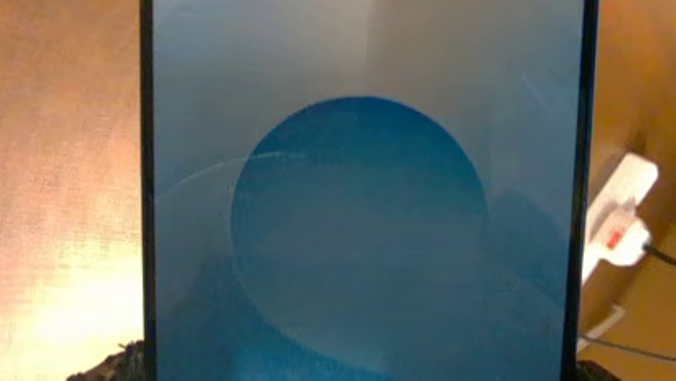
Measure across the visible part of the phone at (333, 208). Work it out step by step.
True span ≈ 7.6 cm
Opposite edges: (145, 208), (584, 208)
Span in the image = 584 - 145 = 439 px
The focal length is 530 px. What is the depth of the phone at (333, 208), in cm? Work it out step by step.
Depth = focal length × true span / span in the image = 530 × 7.6 / 439 = 9.2 cm
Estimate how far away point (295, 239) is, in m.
0.091
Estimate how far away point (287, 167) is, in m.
0.090
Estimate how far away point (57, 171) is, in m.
0.184
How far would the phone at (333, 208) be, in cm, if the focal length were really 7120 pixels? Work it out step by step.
Depth = focal length × true span / span in the image = 7120 × 7.6 / 439 = 123.3 cm
